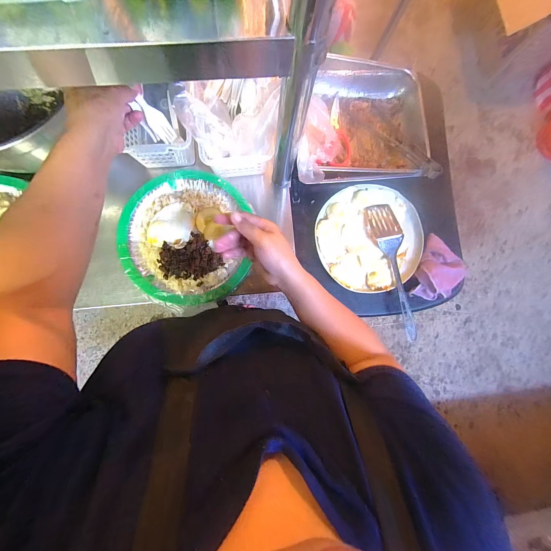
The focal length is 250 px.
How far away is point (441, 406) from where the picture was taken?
134.4 cm

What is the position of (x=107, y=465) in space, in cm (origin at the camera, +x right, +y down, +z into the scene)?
(-10.3, 11.7, 15.3)

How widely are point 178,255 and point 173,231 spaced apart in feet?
0.161

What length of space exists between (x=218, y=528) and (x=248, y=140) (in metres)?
0.488

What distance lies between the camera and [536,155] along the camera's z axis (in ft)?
4.475

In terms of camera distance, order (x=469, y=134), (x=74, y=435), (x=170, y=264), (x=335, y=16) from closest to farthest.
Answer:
1. (x=74, y=435)
2. (x=170, y=264)
3. (x=335, y=16)
4. (x=469, y=134)

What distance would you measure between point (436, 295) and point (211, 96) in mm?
641

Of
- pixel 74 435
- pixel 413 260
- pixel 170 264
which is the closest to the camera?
pixel 74 435

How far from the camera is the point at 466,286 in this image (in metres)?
1.379

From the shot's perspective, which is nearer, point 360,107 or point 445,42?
point 360,107

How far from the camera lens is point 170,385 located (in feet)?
0.707

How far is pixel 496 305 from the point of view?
141.6cm

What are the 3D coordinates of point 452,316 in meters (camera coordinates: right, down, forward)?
(0.965, 0.223, 1.364)

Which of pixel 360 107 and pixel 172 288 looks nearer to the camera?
pixel 172 288

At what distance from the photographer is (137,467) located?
158mm

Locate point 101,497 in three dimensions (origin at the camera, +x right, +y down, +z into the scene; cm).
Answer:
(-9.7, 12.4, 14.0)

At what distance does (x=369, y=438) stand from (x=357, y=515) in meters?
0.059

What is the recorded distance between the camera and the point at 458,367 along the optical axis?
139.7 centimetres

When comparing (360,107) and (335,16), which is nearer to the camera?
(360,107)

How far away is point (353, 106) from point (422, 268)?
418 mm

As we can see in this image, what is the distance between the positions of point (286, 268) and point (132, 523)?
0.278m

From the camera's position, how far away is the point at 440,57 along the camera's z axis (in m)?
1.468

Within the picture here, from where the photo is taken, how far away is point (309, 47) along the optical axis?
0.236m
